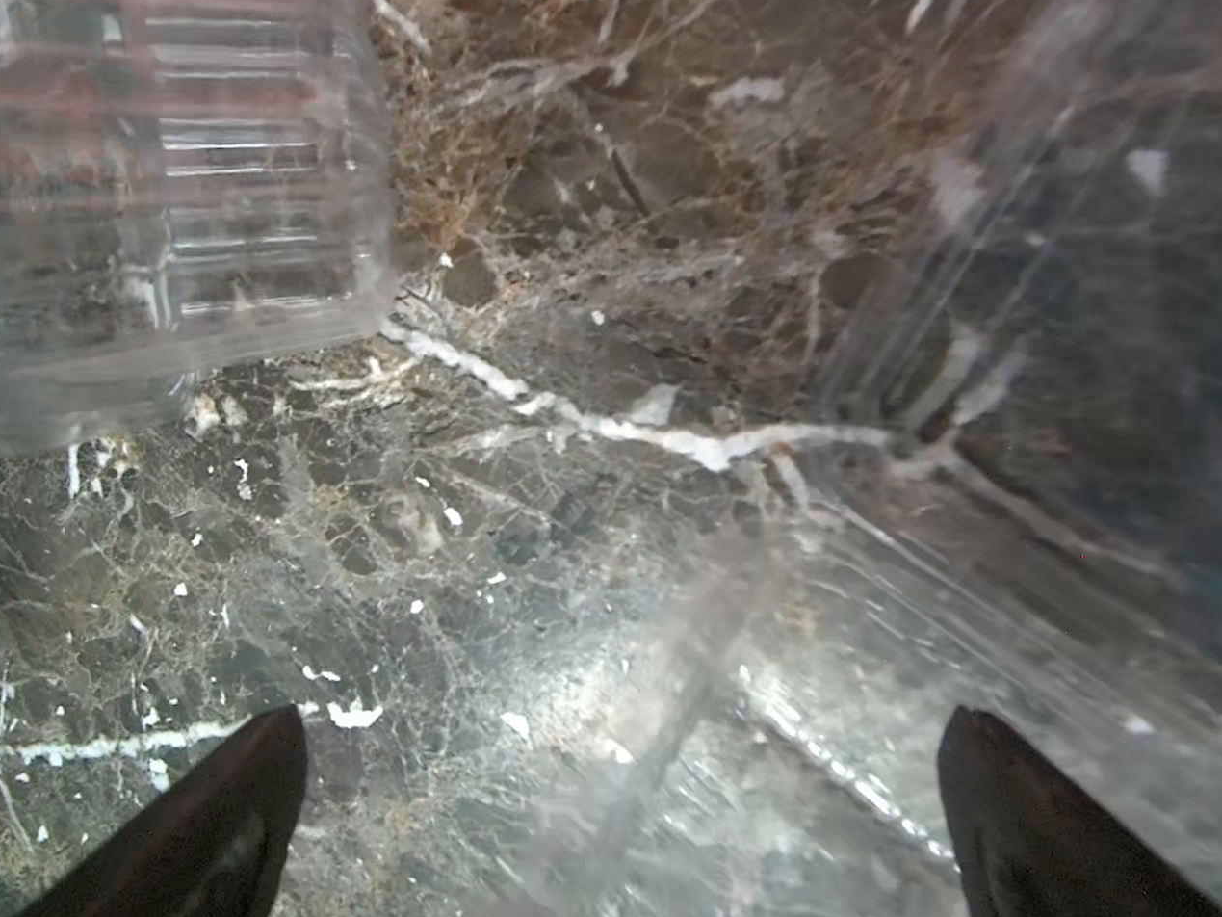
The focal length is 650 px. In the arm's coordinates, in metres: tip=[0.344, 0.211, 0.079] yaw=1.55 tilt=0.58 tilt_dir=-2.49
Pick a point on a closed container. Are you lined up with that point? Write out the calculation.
Closed container: at (49, 80)
Going straight down, the gripper lands at: (717, 600)
Error right in the image: about -0.240 m
Error up in the image: about 0.143 m
Image right, in the arm's axes = (cos(yaw), sin(yaw)) = (cos(1.55), sin(1.55)) = (0.021, 1.000)
Image up, in the arm's axes = (-sin(yaw), cos(yaw)) = (-1.000, 0.021)
Move = error right * image right + error up * image up = -0.240 * (0.021, 1.000) + 0.143 * (-1.000, 0.021) = (-0.148, -0.237) m
New position = tip + move = (0.344, 0.211) + (-0.148, -0.237) = (0.196, -0.026) m
Distance to move = sqrt((-0.148)^2 + (-0.237)^2) = 0.279 m
Lined up (within 0.02 m)? 0.279 >= 0.02, so no
